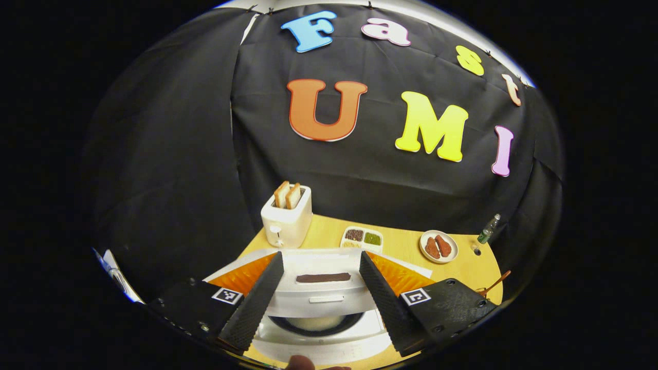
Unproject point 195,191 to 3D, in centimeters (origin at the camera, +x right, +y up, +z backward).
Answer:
(-52.8, -2.3, -49.4)

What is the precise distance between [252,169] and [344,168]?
1.418 ft

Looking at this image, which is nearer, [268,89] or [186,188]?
[186,188]

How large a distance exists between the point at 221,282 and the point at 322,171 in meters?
0.607

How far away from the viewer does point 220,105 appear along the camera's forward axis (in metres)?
0.484

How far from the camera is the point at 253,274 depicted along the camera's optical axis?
9.9 centimetres

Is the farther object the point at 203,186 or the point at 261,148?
the point at 261,148

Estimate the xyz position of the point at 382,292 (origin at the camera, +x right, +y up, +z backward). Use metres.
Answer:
(0.036, -0.080, -0.083)

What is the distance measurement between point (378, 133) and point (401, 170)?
0.641ft

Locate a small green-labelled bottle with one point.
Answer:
(489, 229)

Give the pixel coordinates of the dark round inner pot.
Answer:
(312, 327)

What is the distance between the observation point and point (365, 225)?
2.101 ft

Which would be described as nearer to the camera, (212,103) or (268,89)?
(212,103)

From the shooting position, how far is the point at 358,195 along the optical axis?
0.683 m

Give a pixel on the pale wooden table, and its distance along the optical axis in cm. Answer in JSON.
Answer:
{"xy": [405, 246], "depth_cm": 52.4}

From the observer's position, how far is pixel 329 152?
632mm

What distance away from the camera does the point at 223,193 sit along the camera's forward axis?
0.636m

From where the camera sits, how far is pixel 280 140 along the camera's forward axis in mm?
638

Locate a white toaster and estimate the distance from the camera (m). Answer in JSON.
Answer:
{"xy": [286, 221], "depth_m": 0.414}

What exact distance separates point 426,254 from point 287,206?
19.80 inches

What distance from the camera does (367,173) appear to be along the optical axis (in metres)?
0.642
